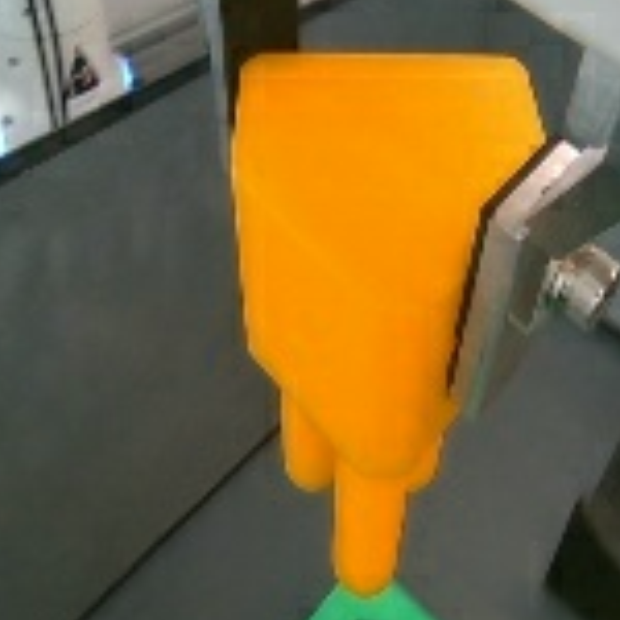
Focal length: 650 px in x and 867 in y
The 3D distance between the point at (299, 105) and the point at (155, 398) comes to 34 centimetres.
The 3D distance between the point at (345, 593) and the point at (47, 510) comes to 19 centimetres.
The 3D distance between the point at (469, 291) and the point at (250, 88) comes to 6 centimetres.
